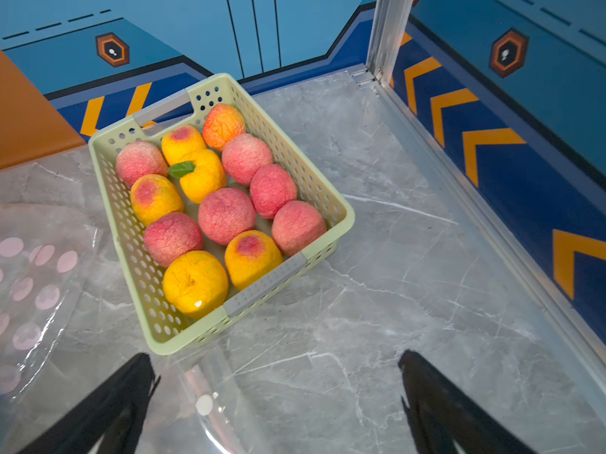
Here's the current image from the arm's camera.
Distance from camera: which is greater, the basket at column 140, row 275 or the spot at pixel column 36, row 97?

I think the spot at pixel column 36, row 97.

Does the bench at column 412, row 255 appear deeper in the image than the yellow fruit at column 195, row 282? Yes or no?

Yes.

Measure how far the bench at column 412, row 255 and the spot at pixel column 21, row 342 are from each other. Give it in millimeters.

That's roughly 471 millimetres.

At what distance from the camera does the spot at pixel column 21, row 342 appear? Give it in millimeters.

Roughly 266 millimetres from the viewpoint.

